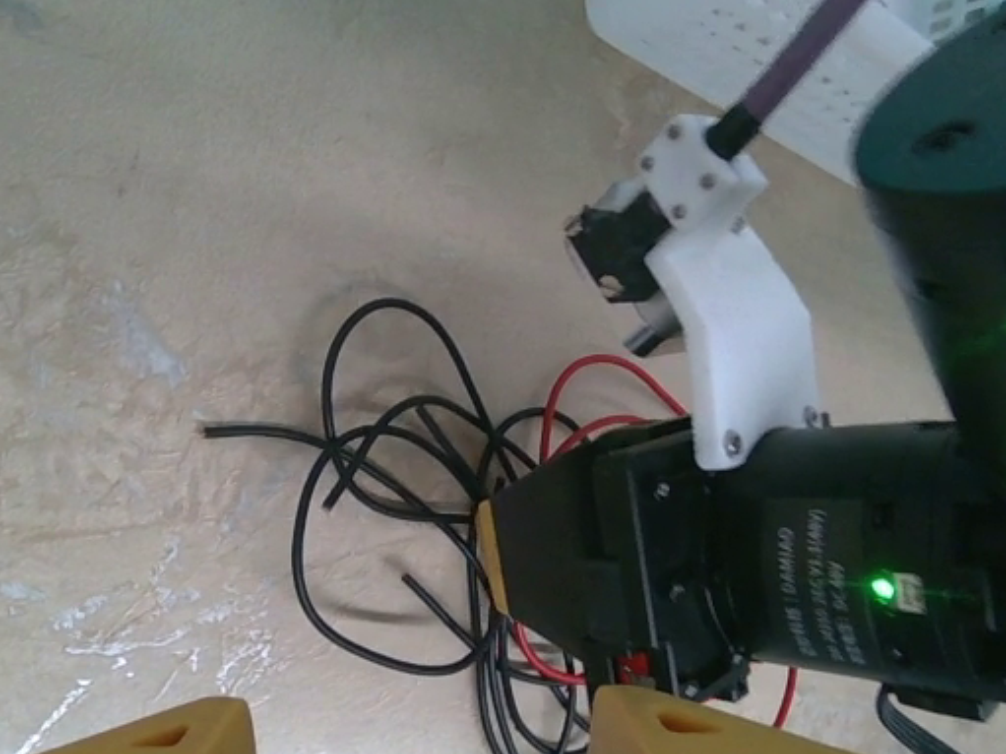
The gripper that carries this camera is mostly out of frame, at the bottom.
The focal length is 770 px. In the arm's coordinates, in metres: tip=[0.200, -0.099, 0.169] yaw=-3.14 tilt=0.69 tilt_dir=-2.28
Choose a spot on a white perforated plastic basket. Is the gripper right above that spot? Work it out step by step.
White perforated plastic basket: pixel (707, 34)
Where the gripper would land: (172, 577)
Offset right in the picture ≈ 0.166 m
Offset up in the picture ≈ 0.187 m
Picture right, in the arm's axes = (cos(yaw), sin(yaw)) = (cos(-3.14), sin(-3.14)) = (-1.000, -0.002)
Picture up, in the arm's axes = (-sin(yaw), cos(yaw)) = (0.002, -1.000)
Move = offset right * picture right + offset up * picture up = 0.166 * (-1.000, -0.002) + 0.187 * (0.002, -1.000) = (-0.166, -0.187) m
Target = tip + move = (0.200, -0.099) + (-0.166, -0.187) = (0.034, -0.286) m
Length of the move = sqrt((-0.166)^2 + (-0.187)^2) = 0.250 m
Lined up (within 0.02 m)? 0.250 >= 0.02, so no
